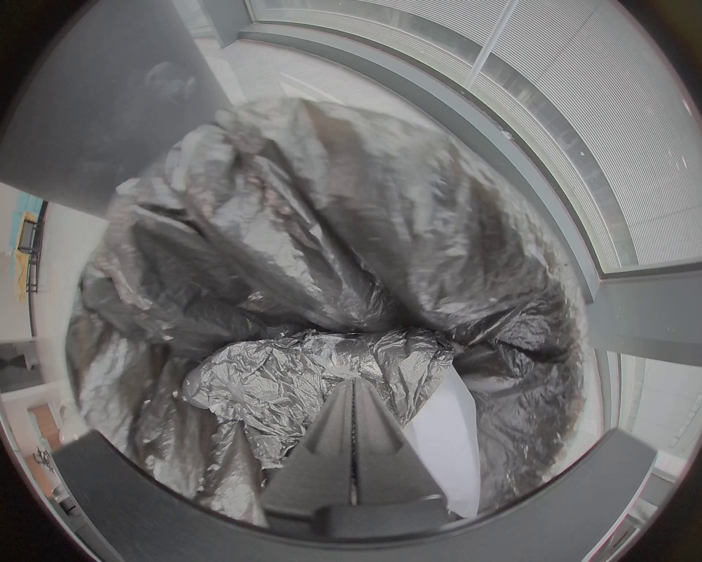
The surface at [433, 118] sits 292 mm from the camera.
